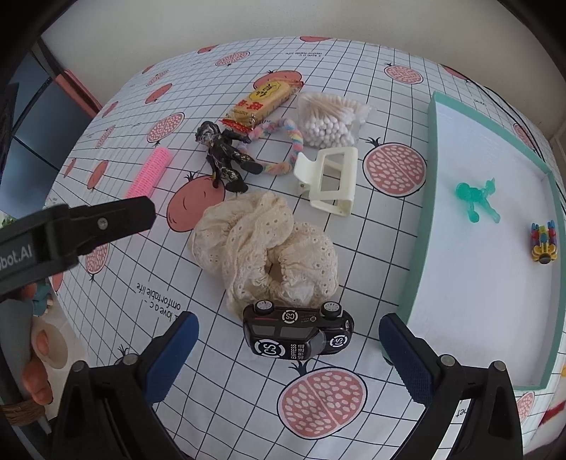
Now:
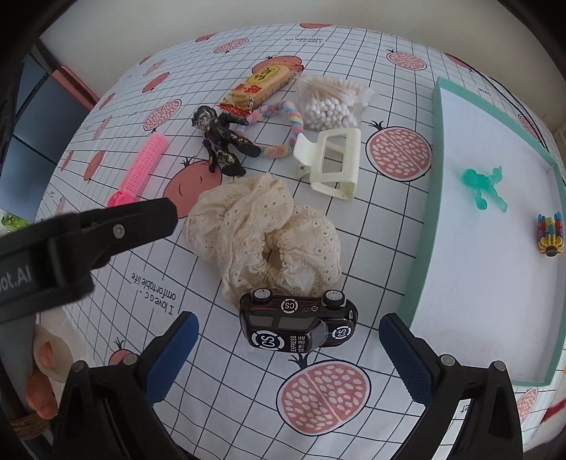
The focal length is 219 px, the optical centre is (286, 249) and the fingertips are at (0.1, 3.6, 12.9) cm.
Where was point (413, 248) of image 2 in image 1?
[407, 261]
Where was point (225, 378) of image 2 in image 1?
[228, 385]
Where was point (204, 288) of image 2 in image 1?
[208, 299]
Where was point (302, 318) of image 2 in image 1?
[302, 328]
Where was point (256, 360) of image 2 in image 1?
[259, 367]
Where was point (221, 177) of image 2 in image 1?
[224, 193]
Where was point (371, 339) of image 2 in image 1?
[367, 347]
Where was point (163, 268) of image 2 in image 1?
[168, 279]
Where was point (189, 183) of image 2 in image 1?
[193, 197]
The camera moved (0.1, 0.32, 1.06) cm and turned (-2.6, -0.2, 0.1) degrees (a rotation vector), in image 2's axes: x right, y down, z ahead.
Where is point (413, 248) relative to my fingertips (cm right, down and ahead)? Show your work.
In image 1: (407, 261)
Lens distortion: too large to triangulate
Depth by eye ≈ 15.8 cm
Right of the camera ≈ 10.4 cm
Down from the camera ≈ -0.1 cm
Offset = (right, down, depth) - fingertips = (10.4, -0.1, 15.8) - (0.1, 3.6, 12.9) = (10.3, -3.7, 2.9) cm
Is that point where the fingertips would close? no
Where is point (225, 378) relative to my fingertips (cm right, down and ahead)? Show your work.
In image 1: (228, 385)
Lens distortion: too large to triangulate
Depth by eye ≈ 16.3 cm
Right of the camera ≈ -5.3 cm
Down from the camera ≈ 11.3 cm
Offset = (right, down, depth) - fingertips = (-5.3, 11.3, 16.3) - (0.1, 3.6, 12.9) = (-5.4, 7.7, 3.4) cm
Is that point where the fingertips would close? no
